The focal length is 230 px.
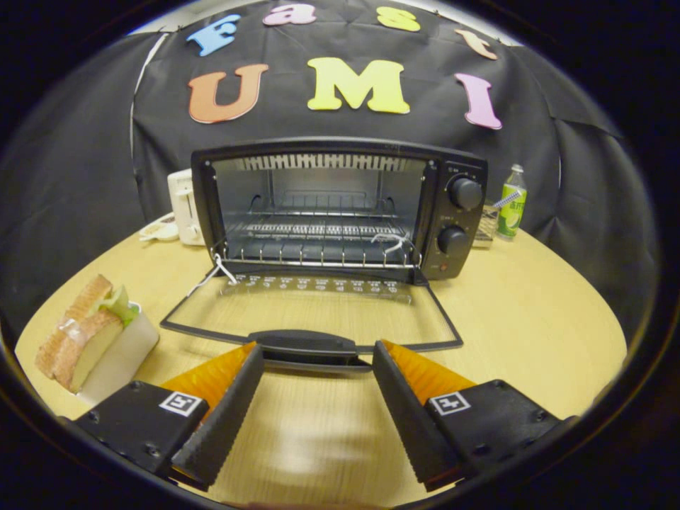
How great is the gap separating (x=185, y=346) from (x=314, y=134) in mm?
747

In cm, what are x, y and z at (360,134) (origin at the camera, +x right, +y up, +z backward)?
(7.6, 45.7, -65.8)

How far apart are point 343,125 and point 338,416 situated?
818 millimetres

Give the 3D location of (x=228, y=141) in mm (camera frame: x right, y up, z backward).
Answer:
(-374, 456, -623)

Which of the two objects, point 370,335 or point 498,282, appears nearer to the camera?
point 370,335

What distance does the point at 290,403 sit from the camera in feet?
0.455

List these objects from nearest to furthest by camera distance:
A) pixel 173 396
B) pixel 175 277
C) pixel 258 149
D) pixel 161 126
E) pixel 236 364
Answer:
pixel 173 396 < pixel 236 364 < pixel 258 149 < pixel 175 277 < pixel 161 126

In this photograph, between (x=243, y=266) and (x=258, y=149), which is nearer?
(x=258, y=149)

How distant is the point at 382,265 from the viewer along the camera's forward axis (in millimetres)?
284

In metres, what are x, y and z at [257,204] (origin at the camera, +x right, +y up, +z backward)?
(-0.153, 0.110, -0.398)

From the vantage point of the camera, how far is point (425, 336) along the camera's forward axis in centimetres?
21.2

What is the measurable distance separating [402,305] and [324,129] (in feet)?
2.238

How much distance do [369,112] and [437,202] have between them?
0.620 m

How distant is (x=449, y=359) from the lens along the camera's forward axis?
0.594 feet

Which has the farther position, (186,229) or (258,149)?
(186,229)

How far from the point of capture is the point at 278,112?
604 millimetres

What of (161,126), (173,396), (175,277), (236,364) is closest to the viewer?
(173,396)

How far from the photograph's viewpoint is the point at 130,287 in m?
0.239

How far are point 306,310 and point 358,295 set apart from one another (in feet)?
0.222

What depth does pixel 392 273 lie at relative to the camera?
0.965 ft

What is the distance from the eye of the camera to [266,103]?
1.900 ft

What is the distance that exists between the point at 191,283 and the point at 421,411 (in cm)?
31.8

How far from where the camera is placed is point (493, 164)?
654mm
